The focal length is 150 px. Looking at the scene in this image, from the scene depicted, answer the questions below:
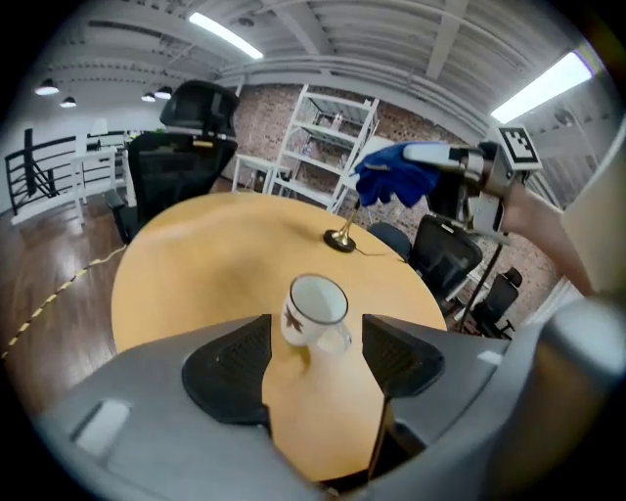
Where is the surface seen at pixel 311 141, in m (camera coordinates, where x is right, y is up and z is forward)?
(-0.061, 1.699, 2.108)

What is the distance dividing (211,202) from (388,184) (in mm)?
564

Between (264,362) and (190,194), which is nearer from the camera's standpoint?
(264,362)

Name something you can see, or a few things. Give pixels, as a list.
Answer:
- white mug (315, 309)

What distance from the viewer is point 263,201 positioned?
0.654 metres

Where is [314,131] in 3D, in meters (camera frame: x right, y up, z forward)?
(-0.012, 1.577, 1.741)

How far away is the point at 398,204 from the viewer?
2019 mm

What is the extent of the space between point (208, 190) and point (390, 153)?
3.031 ft

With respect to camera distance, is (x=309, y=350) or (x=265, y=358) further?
(x=309, y=350)

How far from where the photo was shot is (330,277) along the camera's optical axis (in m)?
0.366

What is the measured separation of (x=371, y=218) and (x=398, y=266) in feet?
5.918

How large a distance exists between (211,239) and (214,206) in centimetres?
20.3

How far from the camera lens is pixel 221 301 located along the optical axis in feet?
0.674

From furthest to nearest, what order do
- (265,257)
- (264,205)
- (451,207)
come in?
(264,205)
(265,257)
(451,207)

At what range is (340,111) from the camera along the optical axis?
1.563 meters

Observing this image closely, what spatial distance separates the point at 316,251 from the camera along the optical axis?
17.54 inches

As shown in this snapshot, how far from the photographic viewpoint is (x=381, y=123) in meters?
1.665

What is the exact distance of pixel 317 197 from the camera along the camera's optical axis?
185.3 cm
